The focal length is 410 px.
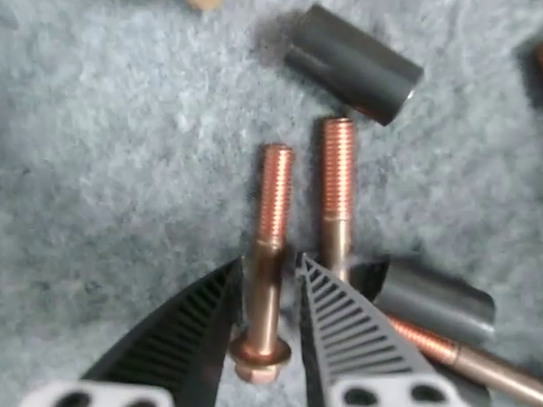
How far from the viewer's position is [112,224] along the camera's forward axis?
0.445 ft

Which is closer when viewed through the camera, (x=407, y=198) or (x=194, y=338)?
(x=194, y=338)

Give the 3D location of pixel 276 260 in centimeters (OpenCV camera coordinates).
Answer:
(0.2, 1.8, 12.5)

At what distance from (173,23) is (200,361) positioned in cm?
9.5

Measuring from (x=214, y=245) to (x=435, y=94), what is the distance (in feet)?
0.266

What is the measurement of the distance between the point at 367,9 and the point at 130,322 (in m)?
0.126

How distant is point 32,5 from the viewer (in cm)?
12.4

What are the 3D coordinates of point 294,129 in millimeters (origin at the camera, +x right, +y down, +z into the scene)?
(7, -22, 123)

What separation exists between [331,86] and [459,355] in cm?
8.8

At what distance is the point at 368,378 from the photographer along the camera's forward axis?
7.1 cm

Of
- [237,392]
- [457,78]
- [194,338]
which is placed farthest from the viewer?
[237,392]

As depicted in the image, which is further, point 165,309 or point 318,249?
point 318,249

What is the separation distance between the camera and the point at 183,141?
0.128m

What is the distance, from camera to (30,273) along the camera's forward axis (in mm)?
143

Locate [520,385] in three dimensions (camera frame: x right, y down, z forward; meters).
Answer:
(0.075, 0.055, 0.123)

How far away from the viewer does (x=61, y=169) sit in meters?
0.134

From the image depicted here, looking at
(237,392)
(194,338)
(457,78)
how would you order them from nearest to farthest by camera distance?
(194,338) < (457,78) < (237,392)

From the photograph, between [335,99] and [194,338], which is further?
[335,99]

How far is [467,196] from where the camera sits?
122mm

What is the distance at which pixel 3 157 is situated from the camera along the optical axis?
0.135 metres

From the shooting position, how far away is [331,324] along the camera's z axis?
0.091 metres

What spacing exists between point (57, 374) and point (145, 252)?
0.201 feet
